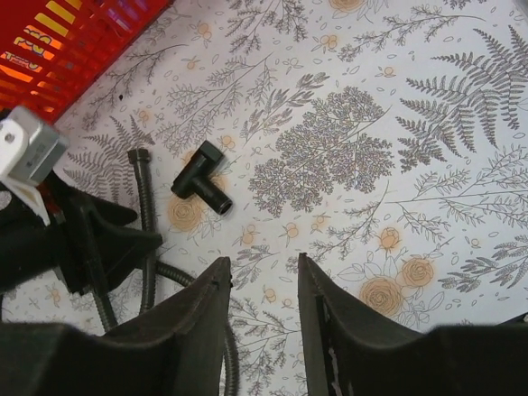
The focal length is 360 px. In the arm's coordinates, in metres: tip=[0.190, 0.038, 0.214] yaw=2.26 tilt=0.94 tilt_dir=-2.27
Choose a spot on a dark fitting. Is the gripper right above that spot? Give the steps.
Dark fitting: pixel (193, 180)
Going straight down, the gripper lands at: (319, 249)
Offset right in the image ≈ -0.125 m
Offset up in the image ≈ 0.070 m
Image right, in the arm's axes = (cos(yaw), sin(yaw)) = (cos(2.26), sin(2.26)) = (-0.636, 0.772)
Image up, in the arm's axes = (-sin(yaw), cos(yaw)) = (-0.772, -0.636)
Move = offset right × image right + offset up × image up = -0.125 × (-0.636, 0.772) + 0.070 × (-0.772, -0.636) = (0.025, -0.141) m
New position = tip + move = (0.190, 0.038) + (0.025, -0.141) = (0.215, -0.103) m
Length of the move = √(0.025² + (-0.141)²) = 0.143 m
Lined up (within 0.02 m)? 0.143 ≥ 0.02, so no
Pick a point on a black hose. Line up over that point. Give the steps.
Black hose: pixel (168, 271)
Going straight down, the gripper lands at: (319, 249)
Offset right in the image ≈ -0.162 m
Offset up in the image ≈ -0.024 m
Image right, in the arm's axes = (cos(yaw), sin(yaw)) = (cos(2.26), sin(2.26)) = (-0.636, 0.772)
Image up, in the arm's axes = (-sin(yaw), cos(yaw)) = (-0.772, -0.636)
Move = offset right × image right + offset up × image up = -0.162 × (-0.636, 0.772) + (-0.024) × (-0.772, -0.636) = (0.122, -0.110) m
New position = tip + move = (0.190, 0.038) + (0.122, -0.110) = (0.312, -0.072) m
Length of the move = √(0.122² + (-0.110)²) = 0.164 m
Already lined up (within 0.02 m)? 0.164 ≥ 0.02, so no
